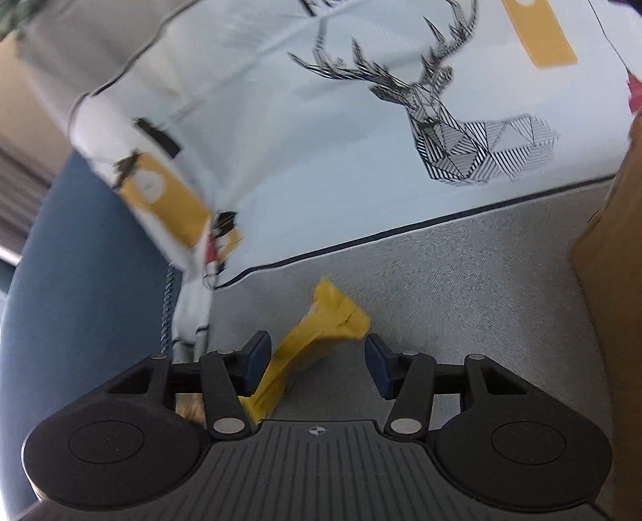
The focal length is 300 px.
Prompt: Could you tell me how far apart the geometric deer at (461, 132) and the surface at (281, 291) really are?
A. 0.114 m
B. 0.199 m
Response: B.

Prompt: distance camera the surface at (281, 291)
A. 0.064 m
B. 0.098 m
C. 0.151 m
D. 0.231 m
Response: D.

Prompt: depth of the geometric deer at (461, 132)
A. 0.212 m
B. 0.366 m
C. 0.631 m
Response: A.

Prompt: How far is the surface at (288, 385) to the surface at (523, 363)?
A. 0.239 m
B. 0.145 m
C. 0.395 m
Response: B.

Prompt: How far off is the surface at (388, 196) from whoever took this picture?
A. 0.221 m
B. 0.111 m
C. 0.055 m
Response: A.

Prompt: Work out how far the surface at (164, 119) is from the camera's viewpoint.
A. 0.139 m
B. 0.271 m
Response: B.

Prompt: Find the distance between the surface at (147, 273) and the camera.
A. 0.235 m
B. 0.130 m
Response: A.

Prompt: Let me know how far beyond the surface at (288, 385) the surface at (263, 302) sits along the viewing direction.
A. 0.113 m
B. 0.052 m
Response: B.

